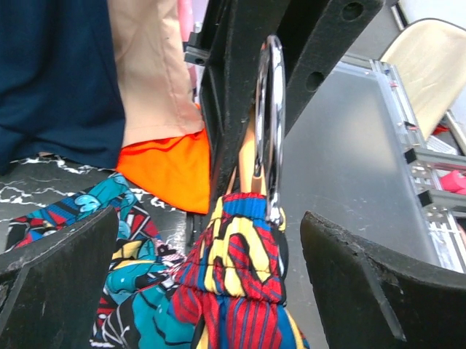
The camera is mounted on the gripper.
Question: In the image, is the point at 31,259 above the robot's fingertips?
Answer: No.

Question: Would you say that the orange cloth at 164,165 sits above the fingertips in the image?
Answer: Yes.

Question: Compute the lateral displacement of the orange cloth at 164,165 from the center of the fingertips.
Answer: Best guess: 7.5 centimetres left.

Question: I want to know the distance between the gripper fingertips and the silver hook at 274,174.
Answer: Looks like 4.2 centimetres.

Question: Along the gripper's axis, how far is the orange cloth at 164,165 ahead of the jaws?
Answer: That'd be 26.6 centimetres.

